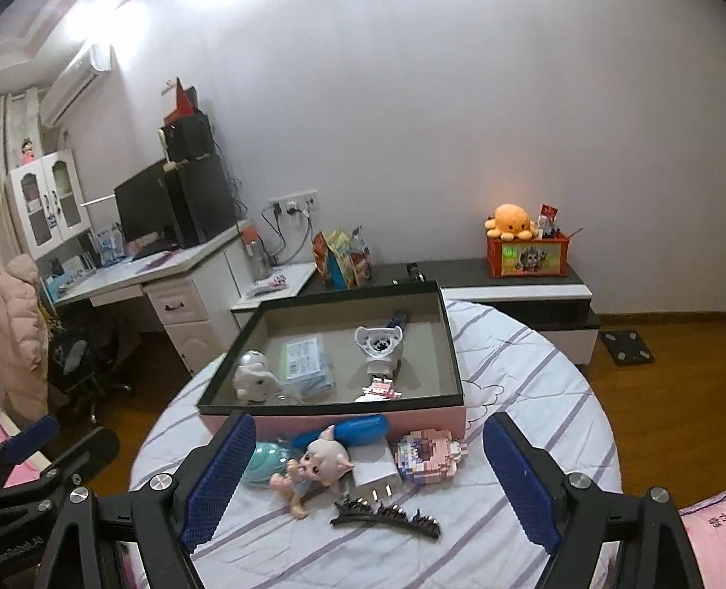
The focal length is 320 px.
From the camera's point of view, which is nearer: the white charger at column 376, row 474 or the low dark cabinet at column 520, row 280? white charger
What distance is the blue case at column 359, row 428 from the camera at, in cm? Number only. 26.3
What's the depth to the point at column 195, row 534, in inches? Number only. 2.2
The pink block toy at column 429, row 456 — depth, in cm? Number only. 25.7
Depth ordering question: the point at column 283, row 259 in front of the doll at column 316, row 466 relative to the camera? No.
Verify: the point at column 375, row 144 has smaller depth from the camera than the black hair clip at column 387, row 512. No.
